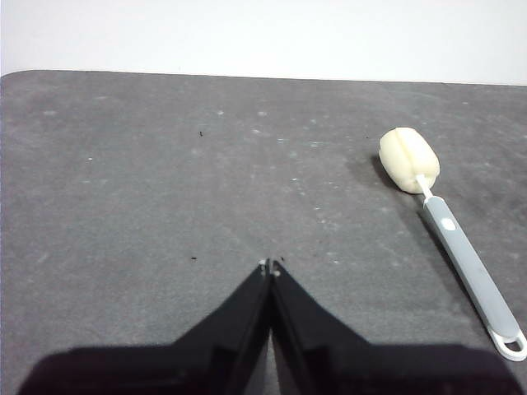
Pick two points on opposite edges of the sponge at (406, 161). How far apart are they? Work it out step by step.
Physical size ≈ 5.1 cm
Opposite edges: (389, 173), (429, 146)
Apparent size = √((429 - 389)² + (173 - 146)²) = 48 px
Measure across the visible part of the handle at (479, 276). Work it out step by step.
Physical size ≈ 1.9 cm
Opposite edges: (465, 284), (487, 272)
Apparent size = √((487 - 465)² + (284 - 272)²) = 25 px
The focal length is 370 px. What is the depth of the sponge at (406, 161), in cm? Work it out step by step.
Depth = focal length · physical size / apparent size = 370 · 5.1 / 48 = 39.3 cm
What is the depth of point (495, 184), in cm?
44.9
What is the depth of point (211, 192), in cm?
38.8
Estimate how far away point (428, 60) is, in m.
0.762
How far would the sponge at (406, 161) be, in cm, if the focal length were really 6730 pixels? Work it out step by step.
Depth = focal length · physical size / apparent size = 6730 · 5.1 / 48 = 715.1 cm
